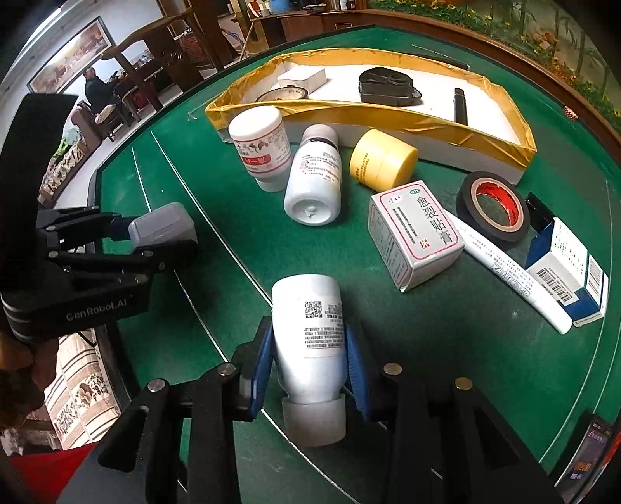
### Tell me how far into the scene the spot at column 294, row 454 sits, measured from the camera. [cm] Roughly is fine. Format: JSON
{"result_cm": 10}

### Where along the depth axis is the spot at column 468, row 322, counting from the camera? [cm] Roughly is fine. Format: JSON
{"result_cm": 11}

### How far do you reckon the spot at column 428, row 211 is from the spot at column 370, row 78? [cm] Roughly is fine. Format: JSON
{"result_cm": 18}

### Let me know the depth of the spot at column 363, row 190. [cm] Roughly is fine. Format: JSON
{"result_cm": 16}

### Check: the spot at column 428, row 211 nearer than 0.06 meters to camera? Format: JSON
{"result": false}

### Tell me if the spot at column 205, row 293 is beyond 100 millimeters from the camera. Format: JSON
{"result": true}

